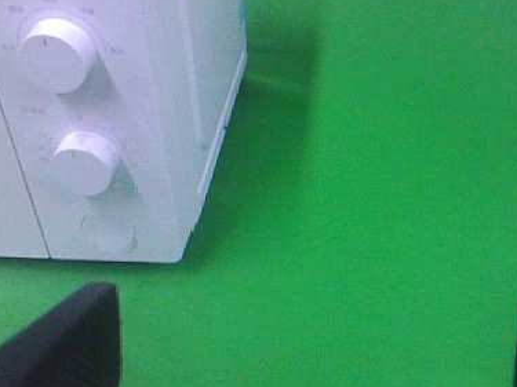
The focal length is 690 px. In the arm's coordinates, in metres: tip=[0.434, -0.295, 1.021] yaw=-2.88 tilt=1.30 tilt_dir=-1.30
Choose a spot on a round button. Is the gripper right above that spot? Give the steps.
Round button: pixel (57, 51)
Where the gripper would land: below the image
Offset right in the image ~ -0.138 m
Offset up in the image ~ 0.246 m
Image right, in the arm's axes = (cos(yaw), sin(yaw)) = (cos(-2.88), sin(-2.88)) = (-0.966, -0.259)
Image up, in the arm's axes = (-sin(yaw), cos(yaw)) = (0.259, -0.966)
Move = offset right * image right + offset up * image up = -0.138 * (-0.966, -0.259) + 0.246 * (0.259, -0.966) = (0.197, -0.202) m
Goal = tip + move = (0.434, -0.295) + (0.197, -0.202) = (0.631, -0.497) m
Distance to move = sqrt(0.197**2 + (-0.202)**2) = 0.282 m
Lined up (within 0.02 m)? 0.282 >= 0.02, so no
